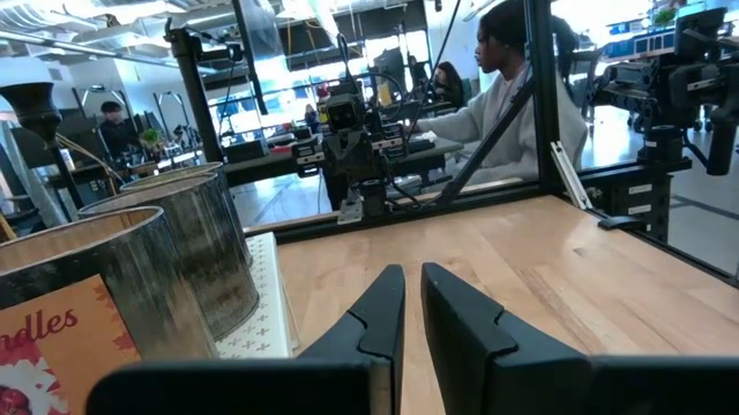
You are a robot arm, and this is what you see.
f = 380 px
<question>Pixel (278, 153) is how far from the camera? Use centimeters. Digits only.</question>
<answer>115.7</answer>
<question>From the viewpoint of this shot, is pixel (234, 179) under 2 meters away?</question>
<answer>yes</answer>
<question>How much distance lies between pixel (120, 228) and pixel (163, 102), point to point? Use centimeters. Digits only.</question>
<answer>558.3</answer>
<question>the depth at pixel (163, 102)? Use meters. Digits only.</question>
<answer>4.870</answer>
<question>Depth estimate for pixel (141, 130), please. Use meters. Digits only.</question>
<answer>4.805</answer>
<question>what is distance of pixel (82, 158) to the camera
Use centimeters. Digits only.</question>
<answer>452.6</answer>
